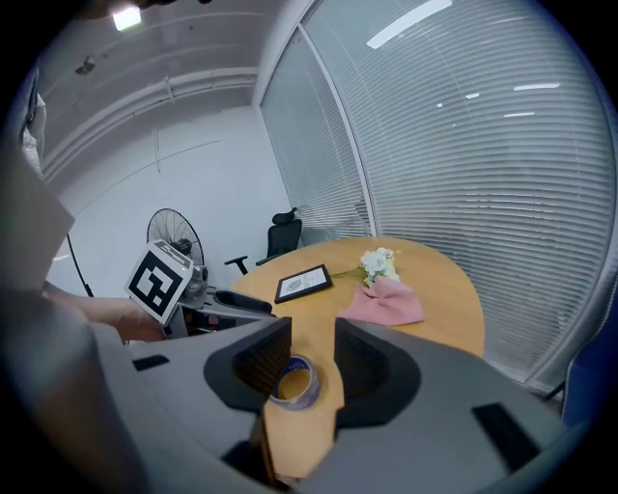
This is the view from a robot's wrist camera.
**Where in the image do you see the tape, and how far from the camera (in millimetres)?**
294,380, 209 millimetres

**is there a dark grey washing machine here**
No.

